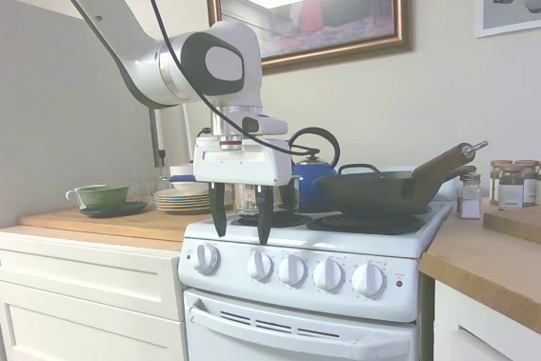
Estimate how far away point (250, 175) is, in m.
0.607
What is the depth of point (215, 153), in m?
0.652
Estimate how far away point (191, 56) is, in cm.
50.0
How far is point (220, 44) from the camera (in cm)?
52.1
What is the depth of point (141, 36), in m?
0.564
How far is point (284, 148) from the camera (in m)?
0.588
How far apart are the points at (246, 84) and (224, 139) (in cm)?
9.5
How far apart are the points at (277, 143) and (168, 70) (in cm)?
18.2
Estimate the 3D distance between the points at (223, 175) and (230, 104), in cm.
12.3
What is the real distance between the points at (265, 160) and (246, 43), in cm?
18.4
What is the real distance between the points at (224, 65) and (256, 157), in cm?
14.5
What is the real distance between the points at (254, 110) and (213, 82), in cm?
9.7
